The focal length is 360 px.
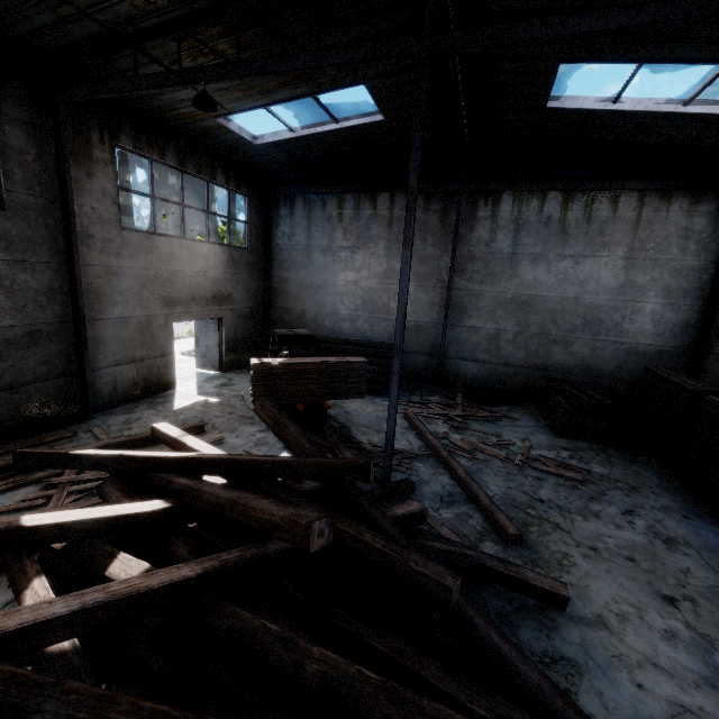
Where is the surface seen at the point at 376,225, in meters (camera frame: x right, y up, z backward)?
(0.68, 5.23, -13.99)

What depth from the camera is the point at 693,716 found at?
3.52 m

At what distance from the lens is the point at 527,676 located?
319cm

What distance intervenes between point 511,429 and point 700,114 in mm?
8693

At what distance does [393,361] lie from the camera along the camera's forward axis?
617cm

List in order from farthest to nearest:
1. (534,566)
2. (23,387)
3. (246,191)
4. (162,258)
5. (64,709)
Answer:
(246,191) → (162,258) → (23,387) → (534,566) → (64,709)

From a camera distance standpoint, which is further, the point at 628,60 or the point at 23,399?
the point at 23,399

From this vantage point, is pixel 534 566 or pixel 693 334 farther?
pixel 693 334

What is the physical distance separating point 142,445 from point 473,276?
1152 centimetres

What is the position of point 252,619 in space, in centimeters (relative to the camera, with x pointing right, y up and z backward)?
(-93, -226, -313)

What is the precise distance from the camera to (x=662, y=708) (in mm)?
3570

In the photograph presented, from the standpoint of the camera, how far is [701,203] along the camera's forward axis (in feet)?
35.3

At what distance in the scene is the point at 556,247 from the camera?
12.2 m

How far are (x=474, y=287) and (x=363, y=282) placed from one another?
14.2ft

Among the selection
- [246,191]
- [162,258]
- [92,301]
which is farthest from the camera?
[246,191]

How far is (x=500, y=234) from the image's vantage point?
1265 cm

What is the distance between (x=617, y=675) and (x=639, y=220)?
486 inches

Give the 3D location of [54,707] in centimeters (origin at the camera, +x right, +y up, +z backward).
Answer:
(-187, -213, -220)

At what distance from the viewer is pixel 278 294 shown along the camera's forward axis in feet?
52.4

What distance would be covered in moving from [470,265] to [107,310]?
11.5 metres

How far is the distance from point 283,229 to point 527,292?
10037 mm

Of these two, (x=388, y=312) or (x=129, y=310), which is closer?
(x=129, y=310)

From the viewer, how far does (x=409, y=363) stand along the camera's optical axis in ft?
47.8
